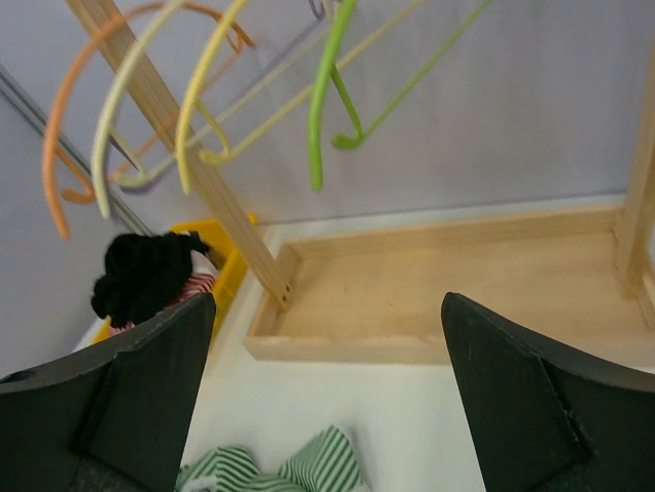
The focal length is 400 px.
To approach the black garment seen at (148, 269), should a gripper at the image's centre head right or left in the picture?
(1) left
(2) right
1
Does a rightward nudge carry the black garment seen at (148, 269) away from the centre or toward the centre of the image?
(1) toward the centre
(2) away from the centre
1
